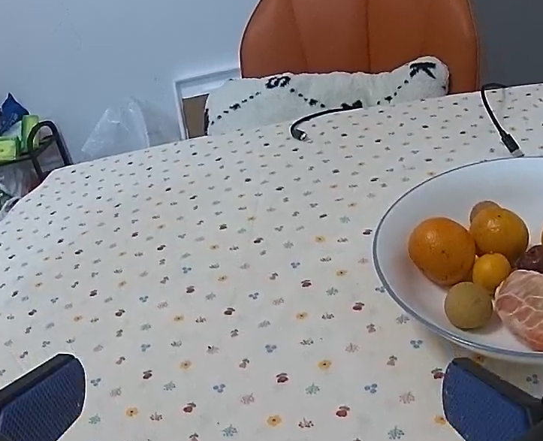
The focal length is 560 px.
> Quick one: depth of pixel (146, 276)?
~44.5 centimeters
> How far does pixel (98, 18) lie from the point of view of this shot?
~181.0 centimeters
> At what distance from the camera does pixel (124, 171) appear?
~66.5 centimeters
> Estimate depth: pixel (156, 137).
~180.4 centimeters
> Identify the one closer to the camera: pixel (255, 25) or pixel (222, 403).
pixel (222, 403)
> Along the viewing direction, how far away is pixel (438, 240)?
~33.0 centimeters
